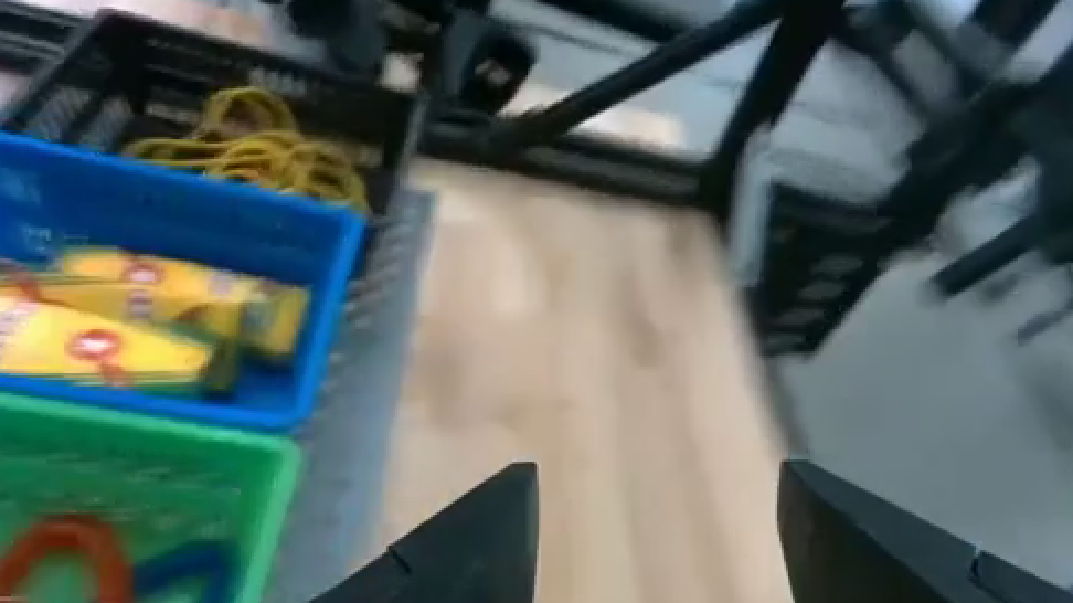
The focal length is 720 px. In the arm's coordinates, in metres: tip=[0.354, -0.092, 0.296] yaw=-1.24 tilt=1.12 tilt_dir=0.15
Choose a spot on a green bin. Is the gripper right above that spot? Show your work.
Green bin: at (3, 458)
Spot straight below the gripper: below the picture
Offset right in the picture: about -0.155 m
Offset up in the picture: about 0.067 m
Picture right, in the arm's axes = (cos(yaw), sin(yaw)) = (cos(-1.24), sin(-1.24)) = (0.325, -0.946)
Picture up, in the arm's axes = (-sin(yaw), cos(yaw)) = (0.946, 0.325)
Move = offset right * picture right + offset up * picture up = -0.155 * (0.325, -0.946) + 0.067 * (0.946, 0.325) = (0.013, 0.168) m
New position = tip + move = (0.354, -0.092) + (0.013, 0.168) = (0.367, 0.076) m
Length of the move = sqrt(0.013^2 + 0.168^2) = 0.169 m
Lined up (within 0.02 m)? 0.169 >= 0.02, so no
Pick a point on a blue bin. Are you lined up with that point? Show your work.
Blue bin: at (12, 193)
Spot straight below the gripper: below the picture
Offset right in the picture: about -0.203 m
Offset up in the picture: about 0.173 m
Picture right, in the arm's axes = (cos(yaw), sin(yaw)) = (cos(-1.24), sin(-1.24)) = (0.325, -0.946)
Picture up, in the arm's axes = (-sin(yaw), cos(yaw)) = (0.946, 0.325)
Move = offset right * picture right + offset up * picture up = -0.203 * (0.325, -0.946) + 0.173 * (0.946, 0.325) = (0.098, 0.248) m
New position = tip + move = (0.354, -0.092) + (0.098, 0.248) = (0.452, 0.156) m
Length of the move = sqrt(0.098^2 + 0.248^2) = 0.267 m
Lined up (within 0.02 m)? 0.267 >= 0.02, so no
